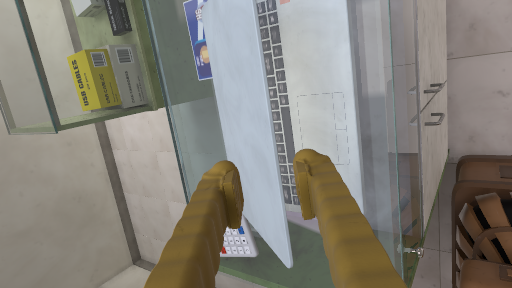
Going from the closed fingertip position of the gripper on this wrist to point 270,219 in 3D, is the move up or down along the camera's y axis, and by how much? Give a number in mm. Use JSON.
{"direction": "down", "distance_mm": 69}

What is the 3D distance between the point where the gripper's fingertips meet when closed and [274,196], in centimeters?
14.2

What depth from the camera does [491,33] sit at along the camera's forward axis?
1098 millimetres

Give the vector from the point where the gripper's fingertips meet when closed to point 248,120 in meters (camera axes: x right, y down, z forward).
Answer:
(-0.019, -0.059, 0.167)

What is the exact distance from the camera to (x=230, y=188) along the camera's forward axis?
0.645ft

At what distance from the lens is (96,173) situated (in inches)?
106.85

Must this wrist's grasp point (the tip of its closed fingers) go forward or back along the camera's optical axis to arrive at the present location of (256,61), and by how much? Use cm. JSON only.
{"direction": "forward", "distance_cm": 9.6}

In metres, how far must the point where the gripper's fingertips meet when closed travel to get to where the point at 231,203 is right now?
0.042

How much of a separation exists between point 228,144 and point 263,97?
216 millimetres

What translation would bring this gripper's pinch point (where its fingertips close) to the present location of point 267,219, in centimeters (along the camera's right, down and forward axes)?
(0.6, 7.2, 18.5)

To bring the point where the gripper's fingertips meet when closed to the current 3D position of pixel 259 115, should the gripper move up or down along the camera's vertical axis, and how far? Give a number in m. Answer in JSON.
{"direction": "up", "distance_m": 0.062}

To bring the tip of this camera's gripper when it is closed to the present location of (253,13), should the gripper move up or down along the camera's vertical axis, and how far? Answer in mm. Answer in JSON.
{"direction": "up", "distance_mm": 159}

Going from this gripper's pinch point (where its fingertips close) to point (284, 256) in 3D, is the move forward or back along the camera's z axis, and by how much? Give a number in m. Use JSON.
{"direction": "forward", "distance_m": 0.152}

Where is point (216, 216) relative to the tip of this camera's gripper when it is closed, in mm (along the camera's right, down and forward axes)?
(-30, 10, -64)

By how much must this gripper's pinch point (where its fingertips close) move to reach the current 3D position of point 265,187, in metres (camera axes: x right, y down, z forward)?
(0.003, 0.026, 0.162)

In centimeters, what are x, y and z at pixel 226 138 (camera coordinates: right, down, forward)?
(-5.1, -1.0, 53.8)

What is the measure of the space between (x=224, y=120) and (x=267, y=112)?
0.665 feet

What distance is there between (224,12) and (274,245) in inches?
12.15

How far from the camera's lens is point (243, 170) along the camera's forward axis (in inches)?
18.81

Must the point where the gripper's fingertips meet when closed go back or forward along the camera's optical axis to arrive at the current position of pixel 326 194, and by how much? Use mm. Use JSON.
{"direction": "back", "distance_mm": 72}
